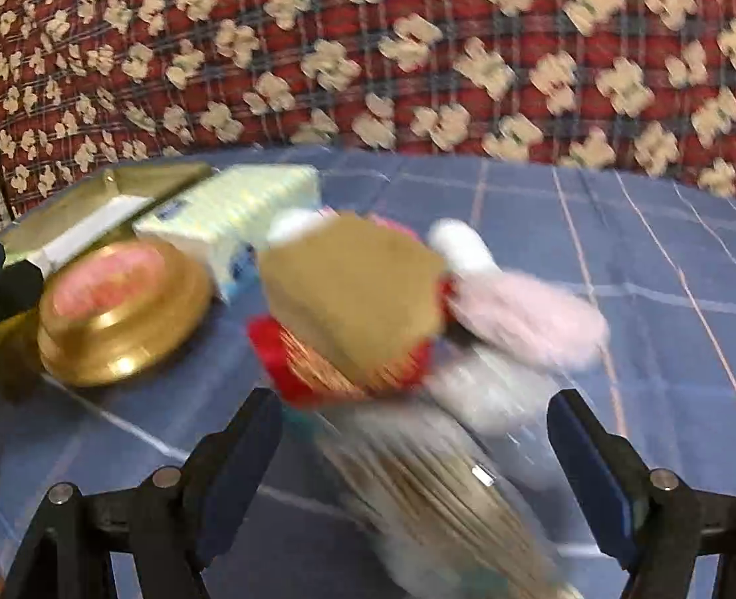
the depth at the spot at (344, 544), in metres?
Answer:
Looks like 0.136 metres.
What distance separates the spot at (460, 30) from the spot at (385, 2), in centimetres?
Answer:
About 9.8 centimetres apart.
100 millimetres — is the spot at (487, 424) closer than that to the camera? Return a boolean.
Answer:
False
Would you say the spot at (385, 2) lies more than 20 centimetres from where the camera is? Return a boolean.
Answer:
True
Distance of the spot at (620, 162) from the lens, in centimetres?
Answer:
Roughly 44.4 centimetres from the viewpoint.
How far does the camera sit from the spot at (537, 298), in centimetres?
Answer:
17.1 centimetres.
